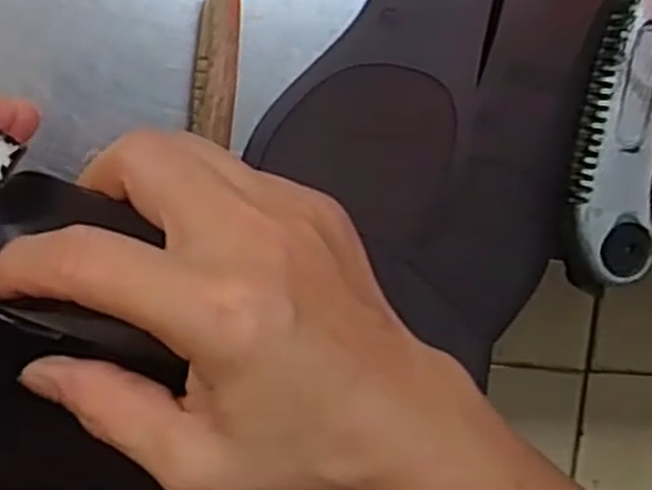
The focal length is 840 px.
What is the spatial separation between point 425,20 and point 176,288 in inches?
7.48

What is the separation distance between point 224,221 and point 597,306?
4.040ft

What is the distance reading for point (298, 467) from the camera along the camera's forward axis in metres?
0.23

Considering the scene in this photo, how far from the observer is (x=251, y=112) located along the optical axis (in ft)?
1.14

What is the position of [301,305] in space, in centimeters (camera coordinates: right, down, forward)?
(-0.7, 1.6, 22.8)

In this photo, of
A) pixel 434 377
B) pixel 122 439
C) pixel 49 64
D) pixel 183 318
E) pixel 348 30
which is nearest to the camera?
pixel 183 318

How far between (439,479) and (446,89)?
0.558 ft

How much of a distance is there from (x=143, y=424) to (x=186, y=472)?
0.02 metres

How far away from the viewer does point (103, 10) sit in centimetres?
32.0

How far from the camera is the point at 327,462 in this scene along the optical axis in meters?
0.24

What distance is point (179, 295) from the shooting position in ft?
0.71

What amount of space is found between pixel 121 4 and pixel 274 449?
18.7 cm

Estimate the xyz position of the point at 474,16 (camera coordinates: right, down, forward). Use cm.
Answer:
(6.1, -9.6, 36.4)

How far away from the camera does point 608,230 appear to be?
380mm

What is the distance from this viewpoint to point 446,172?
1.206 ft

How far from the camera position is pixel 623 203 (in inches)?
14.97

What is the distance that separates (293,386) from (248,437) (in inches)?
0.73

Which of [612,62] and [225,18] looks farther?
[612,62]

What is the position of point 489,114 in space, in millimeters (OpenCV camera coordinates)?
(67, -55, 368)

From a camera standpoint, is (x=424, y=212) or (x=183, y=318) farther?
(x=424, y=212)

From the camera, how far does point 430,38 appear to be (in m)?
0.36

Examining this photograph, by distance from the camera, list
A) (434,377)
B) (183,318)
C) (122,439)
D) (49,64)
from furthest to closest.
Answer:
(49,64), (434,377), (122,439), (183,318)

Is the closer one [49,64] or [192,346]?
[192,346]
